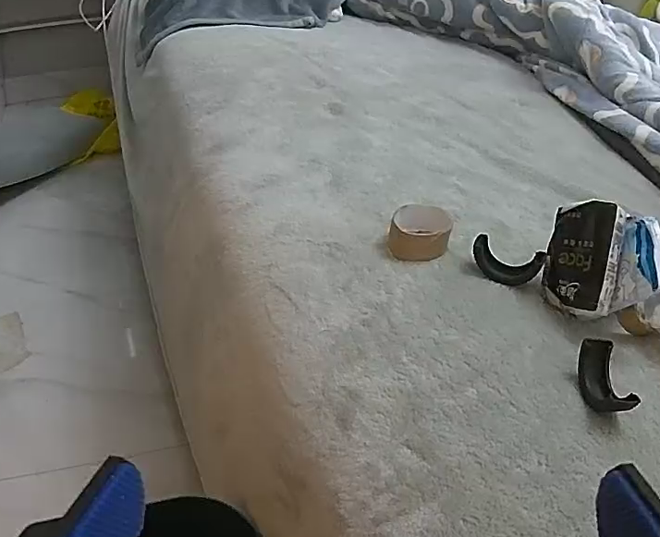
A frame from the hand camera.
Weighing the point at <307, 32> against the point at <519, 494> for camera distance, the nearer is the point at <519, 494>.
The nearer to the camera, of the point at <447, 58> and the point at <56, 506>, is the point at <56, 506>.
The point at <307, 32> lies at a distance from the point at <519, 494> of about 90.9 centimetres.
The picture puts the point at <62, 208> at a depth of 120.4 centimetres.
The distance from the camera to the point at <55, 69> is 166.4 centimetres.
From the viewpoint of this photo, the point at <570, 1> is 86.3 centimetres away.
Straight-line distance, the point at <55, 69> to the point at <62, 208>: 76.4 centimetres.
